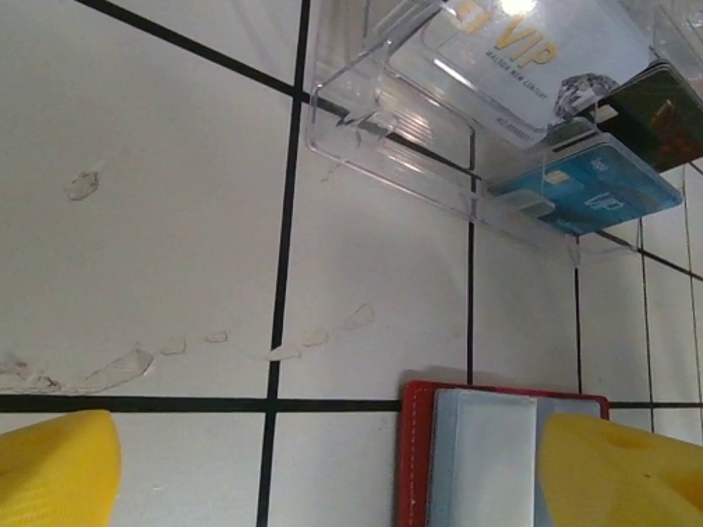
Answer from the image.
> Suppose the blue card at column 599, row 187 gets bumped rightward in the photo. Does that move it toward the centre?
no
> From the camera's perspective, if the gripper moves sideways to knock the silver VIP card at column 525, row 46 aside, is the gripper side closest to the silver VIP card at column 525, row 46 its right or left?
right
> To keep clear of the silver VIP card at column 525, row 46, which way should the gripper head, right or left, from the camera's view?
left
